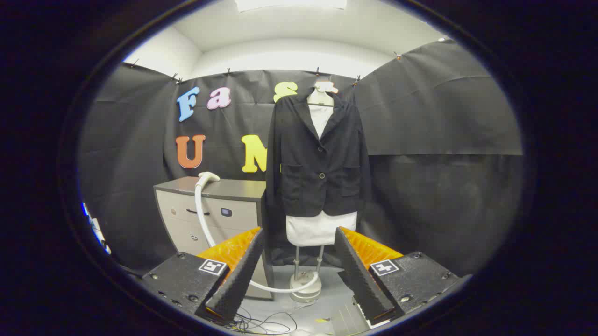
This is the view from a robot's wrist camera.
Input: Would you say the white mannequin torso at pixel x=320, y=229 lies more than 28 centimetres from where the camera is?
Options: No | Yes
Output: Yes
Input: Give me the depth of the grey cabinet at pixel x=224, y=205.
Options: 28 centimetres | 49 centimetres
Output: 49 centimetres
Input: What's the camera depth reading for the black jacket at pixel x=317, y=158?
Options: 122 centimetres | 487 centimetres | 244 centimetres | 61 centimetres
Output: 61 centimetres
